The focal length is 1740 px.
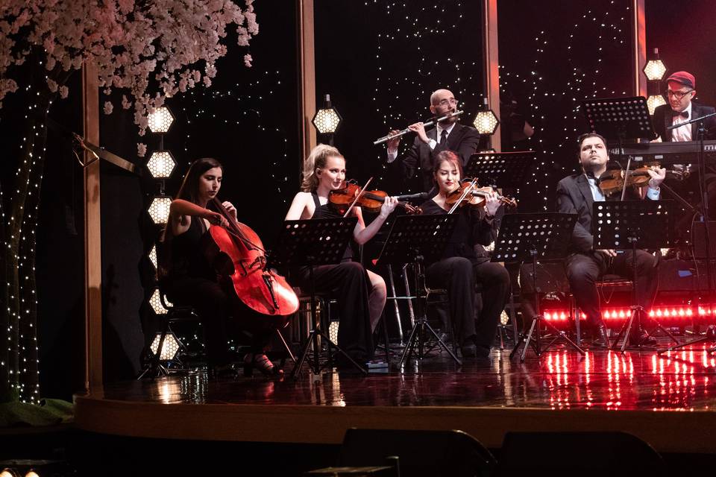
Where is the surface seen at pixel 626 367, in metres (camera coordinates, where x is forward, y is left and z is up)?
(8.90, -1.37, -0.66)

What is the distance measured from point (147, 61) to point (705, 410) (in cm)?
413

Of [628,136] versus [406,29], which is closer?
[628,136]

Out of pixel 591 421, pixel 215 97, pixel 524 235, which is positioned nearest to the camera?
pixel 591 421

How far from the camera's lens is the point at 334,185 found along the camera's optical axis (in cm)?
1077

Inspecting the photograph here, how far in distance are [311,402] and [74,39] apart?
2086 millimetres

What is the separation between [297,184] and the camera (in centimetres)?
1405

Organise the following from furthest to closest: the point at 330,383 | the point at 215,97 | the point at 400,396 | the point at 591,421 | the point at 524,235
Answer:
the point at 215,97, the point at 524,235, the point at 330,383, the point at 400,396, the point at 591,421

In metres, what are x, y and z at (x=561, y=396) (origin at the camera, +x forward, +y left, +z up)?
(6.65, -0.78, -0.60)

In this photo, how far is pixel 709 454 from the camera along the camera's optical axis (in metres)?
5.43

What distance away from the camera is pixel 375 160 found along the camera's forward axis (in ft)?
48.0

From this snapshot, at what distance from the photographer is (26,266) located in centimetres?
885

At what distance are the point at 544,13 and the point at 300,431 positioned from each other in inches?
448

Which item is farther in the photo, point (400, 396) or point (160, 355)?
point (160, 355)

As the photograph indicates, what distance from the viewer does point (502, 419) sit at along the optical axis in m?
5.95

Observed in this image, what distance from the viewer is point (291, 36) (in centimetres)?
1423

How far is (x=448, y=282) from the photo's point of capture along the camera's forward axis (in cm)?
1116

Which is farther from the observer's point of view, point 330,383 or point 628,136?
point 628,136

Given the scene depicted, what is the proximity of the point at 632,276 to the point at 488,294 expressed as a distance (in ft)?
3.64

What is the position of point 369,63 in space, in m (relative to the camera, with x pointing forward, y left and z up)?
(14.89, -0.10, 1.49)

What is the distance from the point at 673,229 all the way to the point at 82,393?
412 cm

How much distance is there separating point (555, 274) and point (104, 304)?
3.54 m

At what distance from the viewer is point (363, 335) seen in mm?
9898
